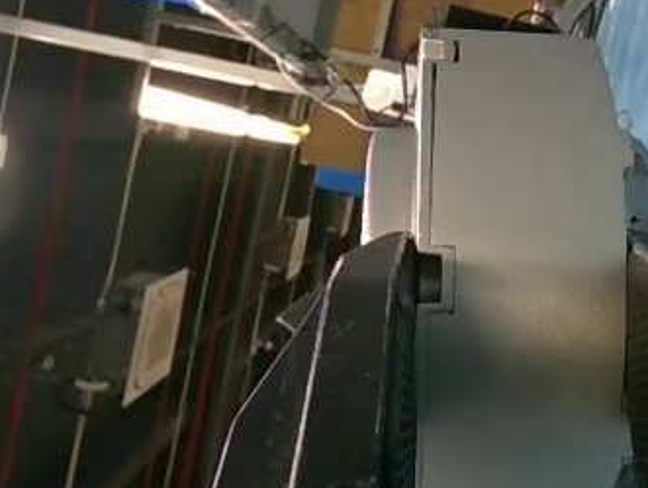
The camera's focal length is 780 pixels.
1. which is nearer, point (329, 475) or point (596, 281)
Point (329, 475).
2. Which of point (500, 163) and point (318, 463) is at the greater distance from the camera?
Point (500, 163).
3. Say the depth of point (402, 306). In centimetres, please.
8.1cm.
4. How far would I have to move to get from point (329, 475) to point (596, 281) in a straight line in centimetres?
4.1cm.
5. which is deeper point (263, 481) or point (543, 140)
Point (543, 140).
